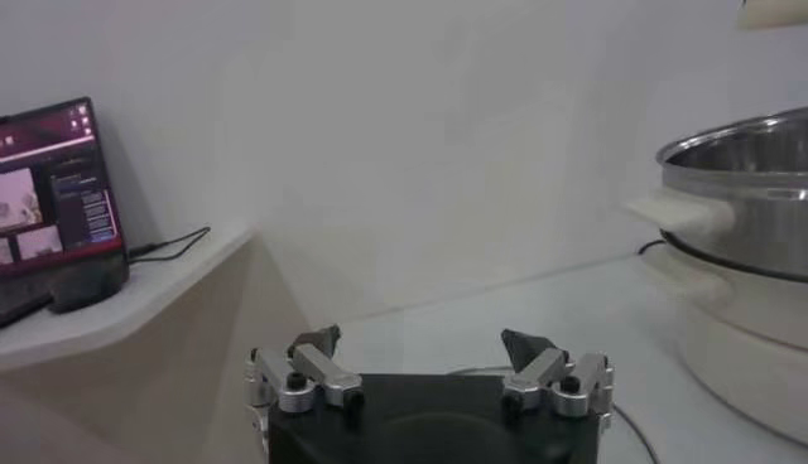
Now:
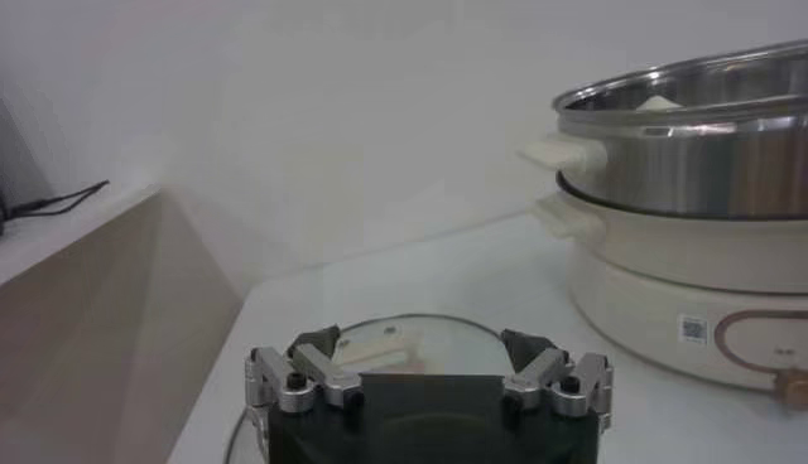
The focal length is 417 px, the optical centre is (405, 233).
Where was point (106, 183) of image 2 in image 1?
[207, 229]
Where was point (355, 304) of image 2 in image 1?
[440, 353]
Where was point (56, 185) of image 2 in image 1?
[163, 229]
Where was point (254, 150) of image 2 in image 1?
[341, 198]
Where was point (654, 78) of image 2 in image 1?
[770, 125]
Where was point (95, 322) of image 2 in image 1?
[186, 357]
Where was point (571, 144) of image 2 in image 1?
[690, 203]
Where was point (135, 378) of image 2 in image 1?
[218, 414]
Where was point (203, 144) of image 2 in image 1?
[295, 193]
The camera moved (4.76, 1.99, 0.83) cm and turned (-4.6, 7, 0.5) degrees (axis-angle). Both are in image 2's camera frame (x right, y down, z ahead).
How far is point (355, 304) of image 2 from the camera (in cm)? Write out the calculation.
In image 1: (440, 353)
Lens distortion: small
Without the rotation = (440, 353) rotated by (4.6, -7, -0.5) degrees = (390, 317)
Disparity in x = 390 - 355 = 35 px
Pixels from centre = 390 - 405 = -15 px
Depth = (focal length · move right - pixels from centre · move ahead) / disparity = (417 · 4.76 - (-15) · 0.83) / 35 = (1984.92 - (-12.45)) / 35 = 1997.37 / 35 = 57.1 cm
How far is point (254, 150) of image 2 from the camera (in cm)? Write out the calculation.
In image 1: (341, 198)
Lens distortion: small
Without the rotation = (341, 198) rotated by (4.6, -7, -0.5) degrees = (286, 163)
Disparity in x = 286 - 254 = 32 px
Pixels from centre = 286 - 405 = -119 px
Depth = (focal length · move right - pixels from centre · move ahead) / disparity = (417 · 4.76 - (-119) · 0.83) / 32 = (1984.92 - (-98.77)) / 32 = 2083.69 / 32 = 65.1 cm
